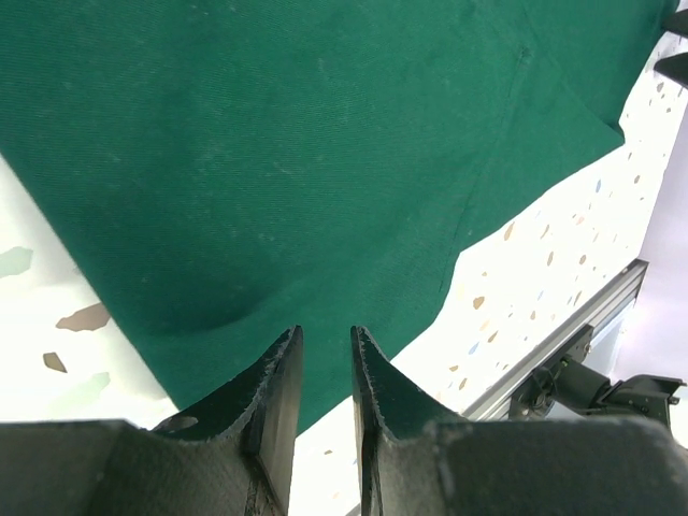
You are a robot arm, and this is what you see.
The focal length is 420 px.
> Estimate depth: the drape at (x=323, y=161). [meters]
~0.188 meters
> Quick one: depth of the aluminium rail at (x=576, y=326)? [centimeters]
~59.4 centimeters
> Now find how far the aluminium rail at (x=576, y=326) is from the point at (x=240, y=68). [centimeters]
~59.4 centimeters
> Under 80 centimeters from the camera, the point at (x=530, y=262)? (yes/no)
yes
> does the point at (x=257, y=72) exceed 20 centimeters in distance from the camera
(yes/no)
no
